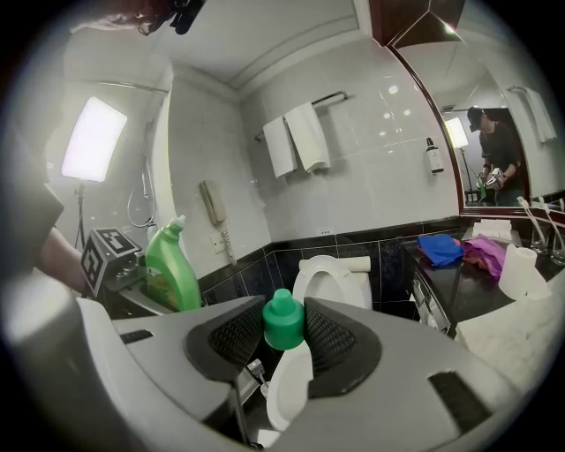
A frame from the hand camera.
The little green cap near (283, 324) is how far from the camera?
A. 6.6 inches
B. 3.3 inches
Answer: B
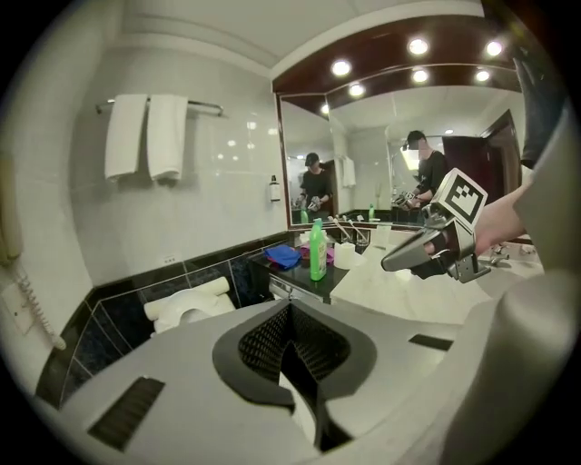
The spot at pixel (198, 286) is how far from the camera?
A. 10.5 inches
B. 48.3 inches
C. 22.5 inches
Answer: C
